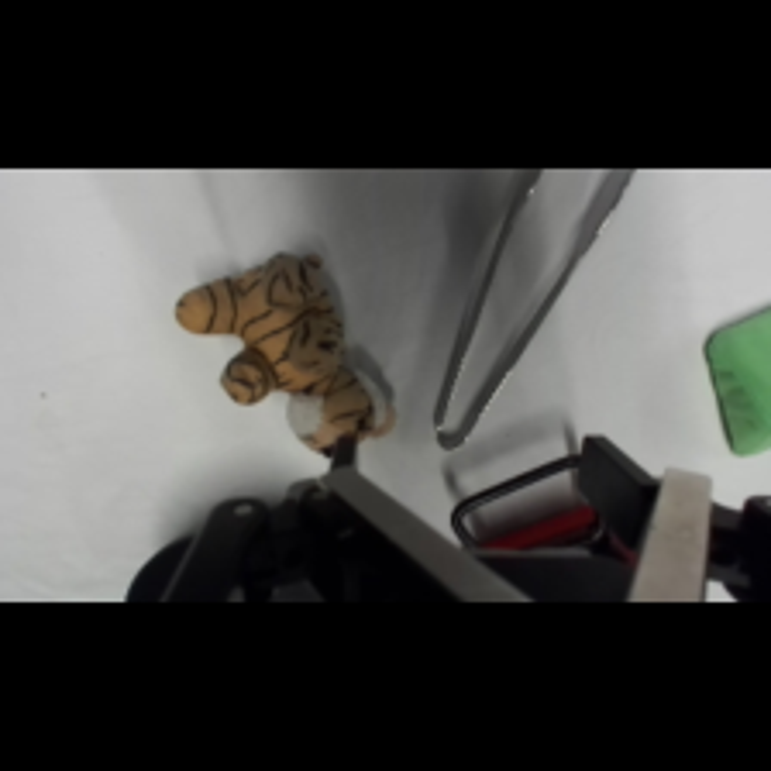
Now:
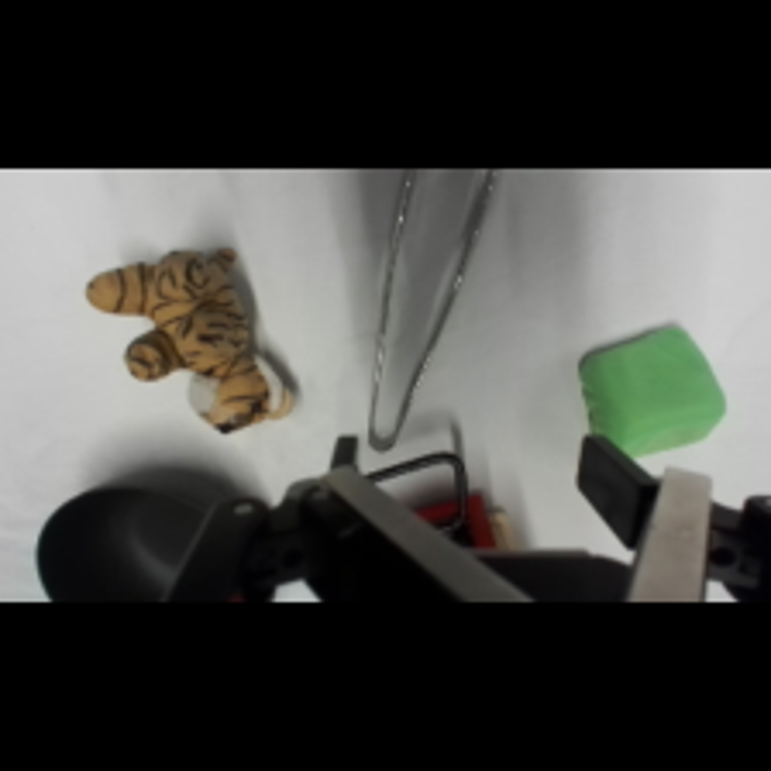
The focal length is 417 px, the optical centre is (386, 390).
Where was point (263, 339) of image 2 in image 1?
[355, 350]
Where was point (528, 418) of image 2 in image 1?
[649, 409]
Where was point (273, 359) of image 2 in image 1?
[370, 371]
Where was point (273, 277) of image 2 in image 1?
[364, 282]
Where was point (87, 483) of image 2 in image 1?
[163, 530]
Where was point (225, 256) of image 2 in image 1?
[312, 263]
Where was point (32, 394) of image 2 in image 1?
[103, 436]
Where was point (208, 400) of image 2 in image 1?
[314, 421]
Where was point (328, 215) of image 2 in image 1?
[421, 209]
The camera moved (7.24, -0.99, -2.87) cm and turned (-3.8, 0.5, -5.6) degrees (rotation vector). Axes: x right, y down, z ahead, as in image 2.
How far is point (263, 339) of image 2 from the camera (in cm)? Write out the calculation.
Match in image 1: (355, 350)
Lens distortion: small
Without the rotation = (355, 350) rotated by (3.8, -0.5, 5.6) degrees = (357, 319)
Disparity in x = 357 − 263 = 94 px
Pixels from centre = 357 − 386 = -29 px
Depth = (focal length × move right − pixels from centre × move ahead) / disparity = (417 × 7.24 − (-29) × (-2.87)) / 94 = (3019.08 − 83.23) / 94 = 2935.85 / 94 = 31.2 cm
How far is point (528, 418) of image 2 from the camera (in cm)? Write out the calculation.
Match in image 1: (649, 409)
Lens distortion: small
Without the rotation = (649, 409) rotated by (3.8, -0.5, 5.6) degrees = (641, 407)
Disparity in x = 641 − 528 = 113 px
Pixels from centre = 641 − 386 = 255 px
Depth = (focal length × move right − pixels from centre × move ahead) / disparity = (417 × 7.24 − 255 × (-2.87)) / 113 = (3019.08 − (-731.85)) / 113 = 3750.93 / 113 = 33.2 cm
